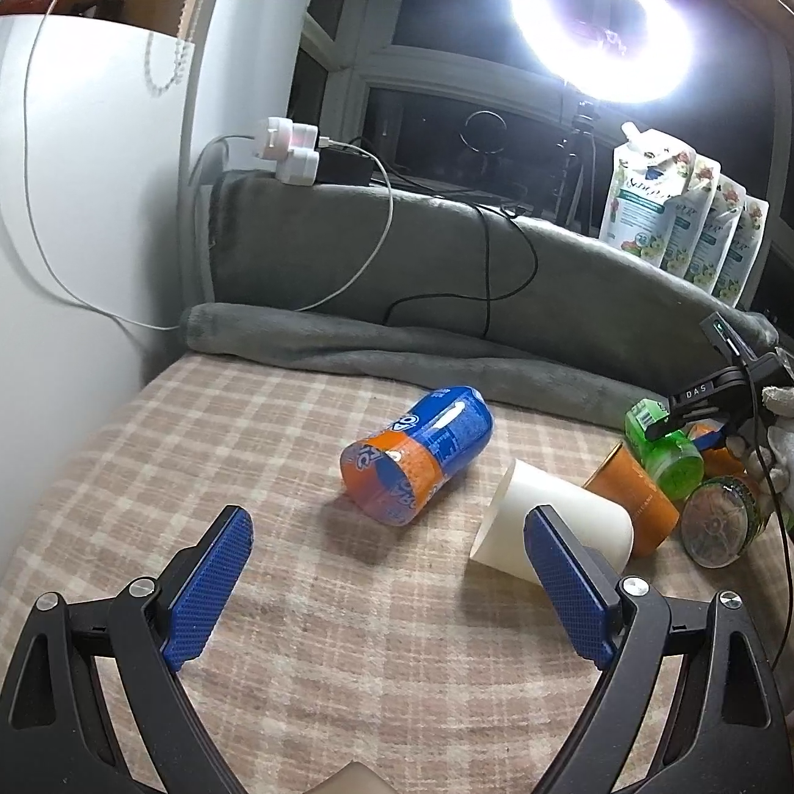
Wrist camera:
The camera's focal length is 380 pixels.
(1) If the box drawn around the white cup at (x=583, y=516) is expanded until it covers the blue-and-orange cup at (x=418, y=452) too, which vertical edge of the box stays where it was, the right or left one?
Solution: right
(2) Seen from the camera, which direction should I sweep my arm to get from the white cup at (x=583, y=516) over to the blue-and-orange cup at (x=418, y=452): right or left?
Solution: left
